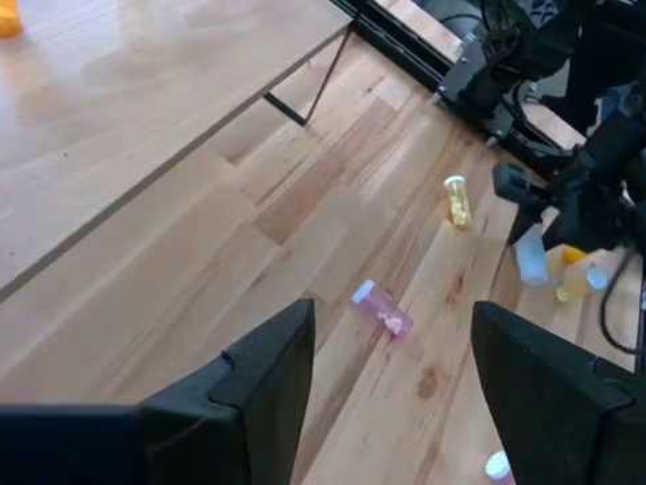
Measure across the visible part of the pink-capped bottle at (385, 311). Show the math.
Physical size ≈ 6.7 cm
Opposite edges: (359, 289), (408, 331)
Size in the image = √((408 − 359)² + (331 − 289)²) = 65 px
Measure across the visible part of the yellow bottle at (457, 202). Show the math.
Physical size ≈ 6.8 cm
Opposite edges: (453, 177), (462, 229)
Size in the image = √((462 − 453)² + (229 − 177)²) = 53 px
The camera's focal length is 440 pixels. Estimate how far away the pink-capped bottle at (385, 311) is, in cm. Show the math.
Depth = focal length × physical size ÷ size in the image = 440 × 6.7 ÷ 65 = 45.4 cm
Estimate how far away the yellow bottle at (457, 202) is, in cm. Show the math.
Depth = focal length × physical size ÷ size in the image = 440 × 6.8 ÷ 53 = 56.5 cm
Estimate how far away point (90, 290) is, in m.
0.349
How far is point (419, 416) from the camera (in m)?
0.412
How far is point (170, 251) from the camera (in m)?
0.390
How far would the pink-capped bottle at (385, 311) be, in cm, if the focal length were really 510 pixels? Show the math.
Depth = focal length × physical size ÷ size in the image = 510 × 6.7 ÷ 65 = 52.6 cm
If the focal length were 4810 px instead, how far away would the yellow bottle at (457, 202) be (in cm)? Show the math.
Depth = focal length × physical size ÷ size in the image = 4810 × 6.8 ÷ 53 = 617.1 cm
